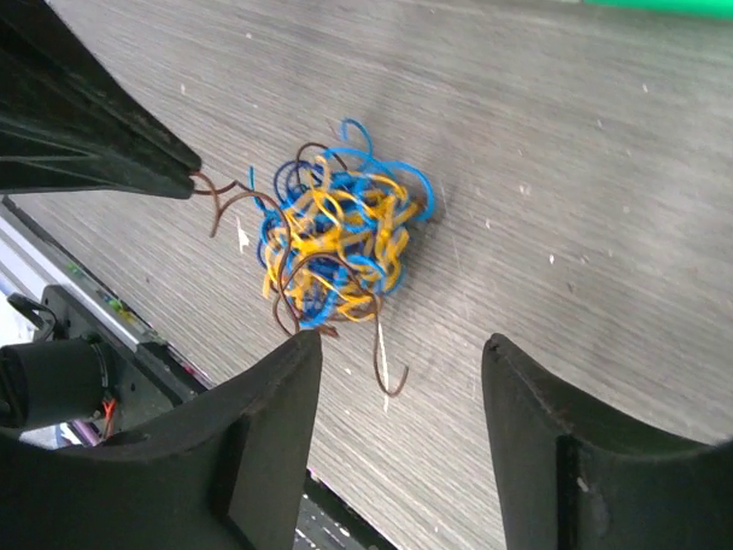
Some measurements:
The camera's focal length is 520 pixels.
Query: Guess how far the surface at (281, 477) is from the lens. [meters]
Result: ~0.106 meters
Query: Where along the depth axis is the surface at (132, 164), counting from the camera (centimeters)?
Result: ~18.2 centimeters
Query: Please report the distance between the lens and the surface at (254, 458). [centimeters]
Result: ~8.8 centimeters
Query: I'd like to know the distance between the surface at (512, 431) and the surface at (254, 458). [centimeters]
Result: ~5.1 centimeters
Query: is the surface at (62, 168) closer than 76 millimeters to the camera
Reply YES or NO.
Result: NO
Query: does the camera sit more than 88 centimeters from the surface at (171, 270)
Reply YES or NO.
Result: NO
